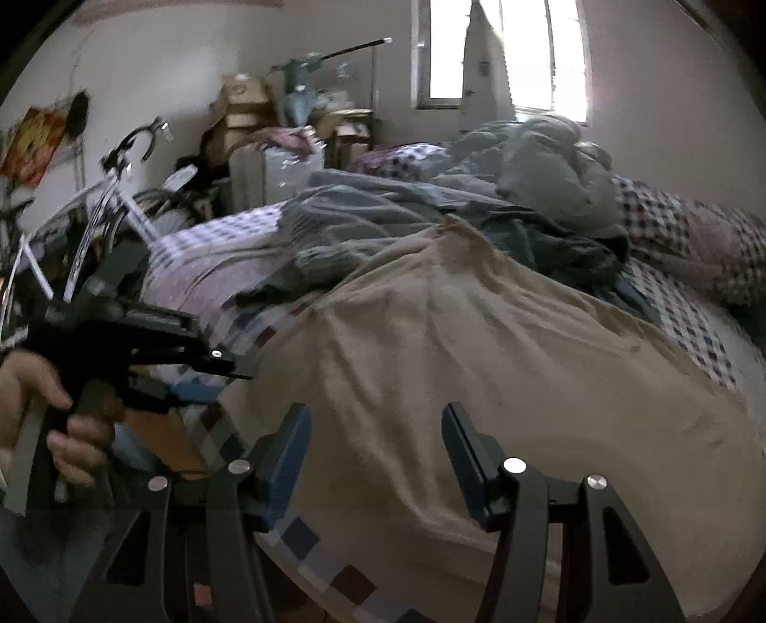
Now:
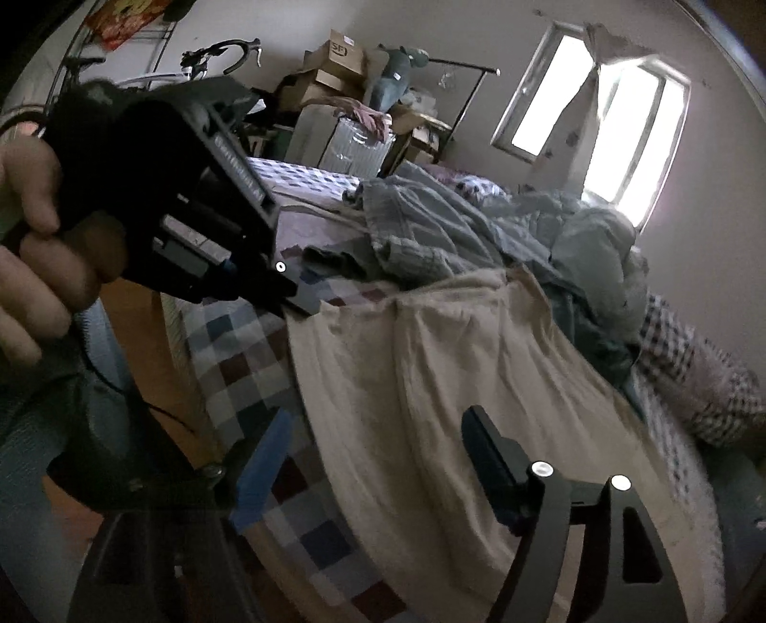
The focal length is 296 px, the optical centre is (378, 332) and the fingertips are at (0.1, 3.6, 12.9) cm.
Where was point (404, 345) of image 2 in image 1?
[321, 347]
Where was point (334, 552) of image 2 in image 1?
[307, 544]
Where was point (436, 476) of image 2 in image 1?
[362, 456]
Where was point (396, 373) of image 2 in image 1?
[319, 373]
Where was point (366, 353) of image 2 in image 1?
[294, 365]
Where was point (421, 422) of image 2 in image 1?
[342, 410]
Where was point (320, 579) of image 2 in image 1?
[307, 571]
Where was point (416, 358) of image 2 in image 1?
[333, 354]
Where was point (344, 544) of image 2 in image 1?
[313, 537]
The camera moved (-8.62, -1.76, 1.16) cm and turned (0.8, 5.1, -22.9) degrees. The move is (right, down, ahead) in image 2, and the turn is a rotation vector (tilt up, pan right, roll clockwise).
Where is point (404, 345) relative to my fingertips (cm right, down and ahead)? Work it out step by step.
Match in image 1: (321, 347)
Lens distortion: small
Without the rotation = (321, 347) rotated by (-0.8, -5.1, 22.9) degrees = (292, 322)
Disparity in x = 292 - 404 = -112 px
Pixels from centre = 292 - 378 = -86 px
Depth = (focal length * move right - pixels from centre * move ahead) / disparity = (296 * (-8.62) - (-86) * 1.16) / (-112) = (-2551.52 - (-99.76)) / (-112) = -2451.76 / (-112) = 21.9 cm
Right of the camera = (x - centre x) * depth / focal length = (404 - 378) * 21.9 / 296 = 1.9 cm
Down from the camera = (y - centre y) * depth / focal length = (345 - 332) * 21.9 / 296 = 1.0 cm
From the fingertips = (right, down, depth) - fingertips = (1.9, 1.0, 21.9) - (0.1, 3.6, 12.9) = (1.8, -2.6, 9.0) cm
Between the fingers? no
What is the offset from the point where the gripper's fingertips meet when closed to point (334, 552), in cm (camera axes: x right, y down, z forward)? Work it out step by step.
Match in image 1: (307, 544)
Lens distortion: too large to triangulate
Depth by eye ~ 13.5 cm
Right of the camera ~ -2.5 cm
Down from the camera ~ 12.8 cm
From the fingertips = (right, down, depth) - fingertips = (-2.5, 12.8, 13.5) - (0.1, 3.6, 12.9) = (-2.6, 9.2, 0.6) cm
Between the fingers? no
